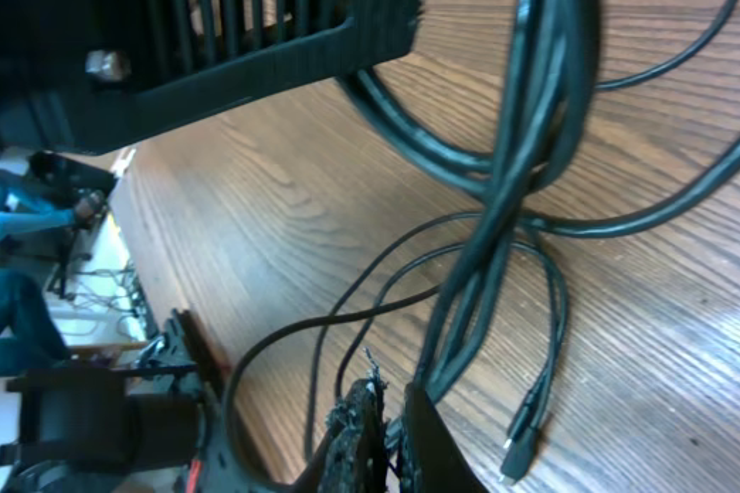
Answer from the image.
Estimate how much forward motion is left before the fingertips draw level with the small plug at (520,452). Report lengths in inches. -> 4.5
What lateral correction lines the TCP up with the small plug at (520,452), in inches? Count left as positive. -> -2.7
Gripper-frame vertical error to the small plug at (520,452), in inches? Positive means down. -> 5.8
